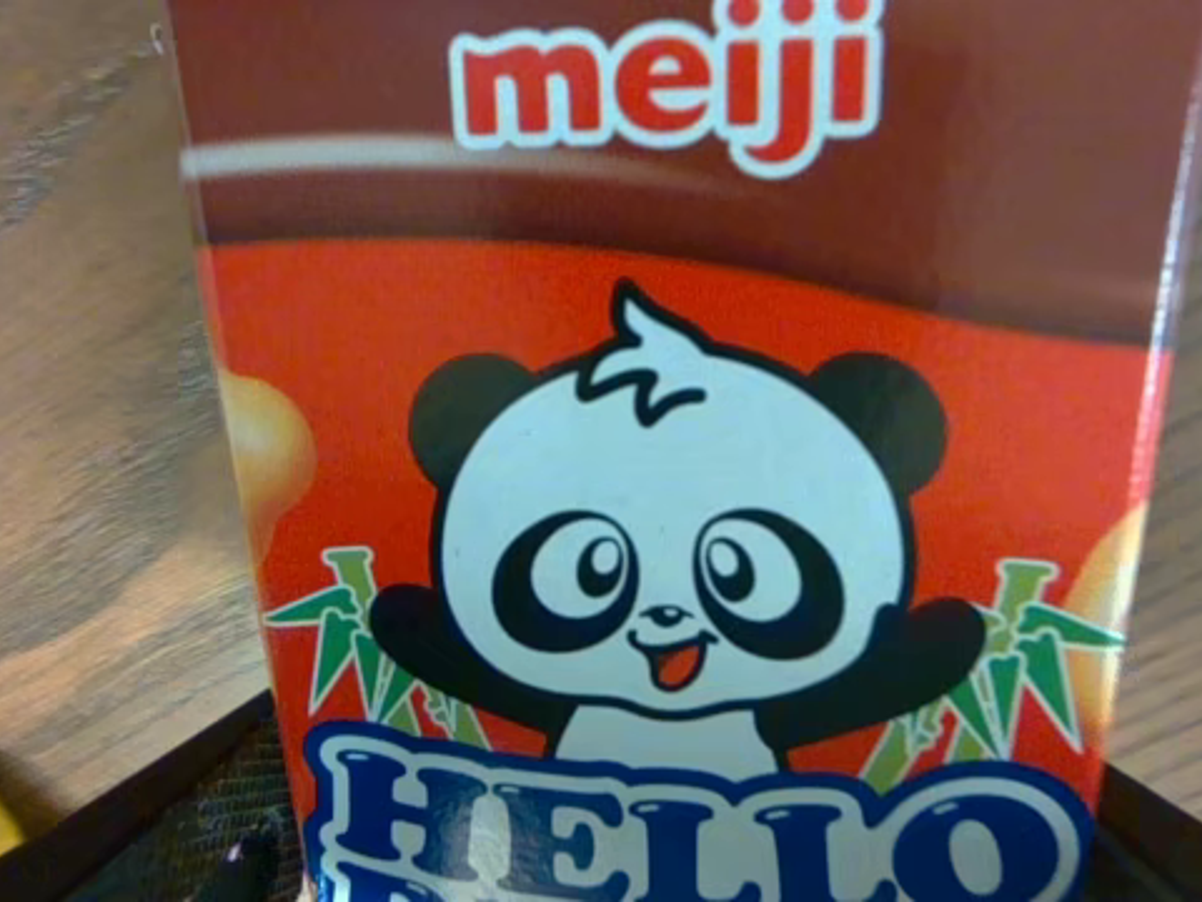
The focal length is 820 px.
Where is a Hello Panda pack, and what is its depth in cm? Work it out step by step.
Position in the image: (694, 274)
Endpoints: (234, 451), (1153, 451)
Size in pixels = 1153 − 234 = 919 px
True size ≈ 5.6 cm
Depth = focal length × true size / size in pixels = 820 × 5.6 / 919 = 5.0 cm
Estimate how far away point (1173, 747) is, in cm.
10.0
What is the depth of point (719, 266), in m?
0.04
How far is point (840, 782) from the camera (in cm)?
5.5
